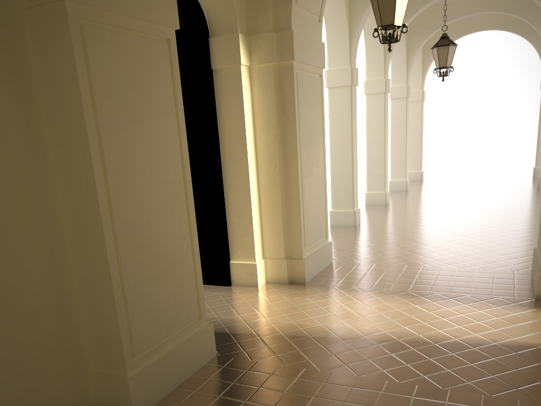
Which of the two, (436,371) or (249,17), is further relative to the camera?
(249,17)

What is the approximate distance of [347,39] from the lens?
12.7m

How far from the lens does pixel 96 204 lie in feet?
13.7

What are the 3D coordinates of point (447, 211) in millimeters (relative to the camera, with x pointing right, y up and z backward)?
(5228, -270, -14663)

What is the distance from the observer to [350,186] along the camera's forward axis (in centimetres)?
1324

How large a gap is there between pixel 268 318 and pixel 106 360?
2.82 meters

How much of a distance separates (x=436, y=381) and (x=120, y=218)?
3.46 metres

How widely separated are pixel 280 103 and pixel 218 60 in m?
1.15

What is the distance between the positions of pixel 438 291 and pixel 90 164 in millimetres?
5588

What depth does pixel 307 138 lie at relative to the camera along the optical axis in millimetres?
8546

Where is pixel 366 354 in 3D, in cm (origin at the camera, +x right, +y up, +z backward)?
(111, -173, -546)

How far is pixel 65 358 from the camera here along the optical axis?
4.27 meters

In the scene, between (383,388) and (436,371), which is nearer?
(383,388)

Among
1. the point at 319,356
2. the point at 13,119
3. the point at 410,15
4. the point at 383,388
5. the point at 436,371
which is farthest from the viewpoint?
the point at 410,15

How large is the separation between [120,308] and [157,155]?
5.02 feet

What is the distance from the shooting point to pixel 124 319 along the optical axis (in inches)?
172

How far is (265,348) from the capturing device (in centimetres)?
581

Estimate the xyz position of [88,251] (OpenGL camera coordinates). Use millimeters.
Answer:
(-1608, -425, -4299)

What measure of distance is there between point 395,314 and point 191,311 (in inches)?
117

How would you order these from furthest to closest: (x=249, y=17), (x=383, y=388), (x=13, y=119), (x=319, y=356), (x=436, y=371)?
(x=249, y=17) → (x=319, y=356) → (x=436, y=371) → (x=383, y=388) → (x=13, y=119)

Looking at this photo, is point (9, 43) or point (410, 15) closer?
point (9, 43)

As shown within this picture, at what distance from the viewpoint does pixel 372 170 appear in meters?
16.8

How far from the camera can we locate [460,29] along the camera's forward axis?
22.2 m
